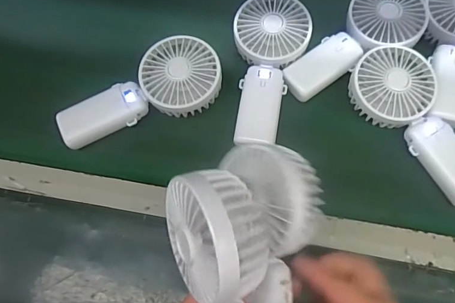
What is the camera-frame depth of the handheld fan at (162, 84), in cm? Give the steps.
Opposite edges: (55, 117), (220, 62)
Real span across the line of sight ≈ 19.2 cm
Span in pixels = sqrt((220 - 55)^2 + (117 - 62)^2) = 174 px
Focal length ≈ 400 px
Depth = focal length * real span / span in pixels = 400 * 19.2 / 174 = 44.1 cm
